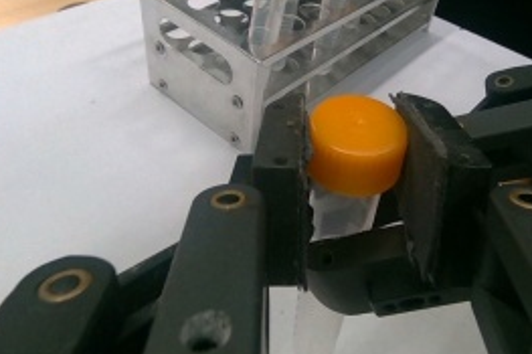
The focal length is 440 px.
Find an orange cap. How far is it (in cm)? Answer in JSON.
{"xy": [357, 126], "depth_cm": 9.3}
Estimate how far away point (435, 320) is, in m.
0.211
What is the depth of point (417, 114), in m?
0.094
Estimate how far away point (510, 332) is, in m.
0.068
